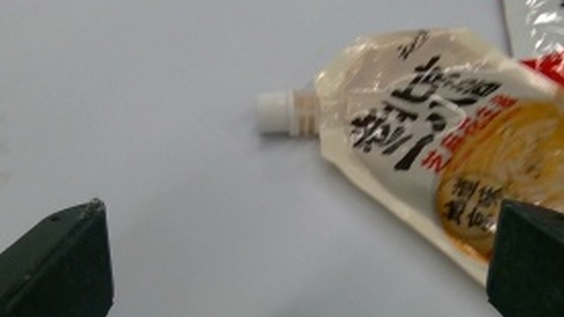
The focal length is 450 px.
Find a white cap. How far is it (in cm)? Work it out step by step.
Pixel: (289, 109)
Opposite edges: (258, 113), (317, 113)
Apparent size = 317 − 258 = 59 px
Physical size ≈ 2.5 cm
Depth = focal length × physical size ÷ apparent size = 450 × 2.5 ÷ 59 = 19.1 cm
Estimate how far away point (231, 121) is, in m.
0.211
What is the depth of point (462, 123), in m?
0.167
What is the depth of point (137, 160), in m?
0.205
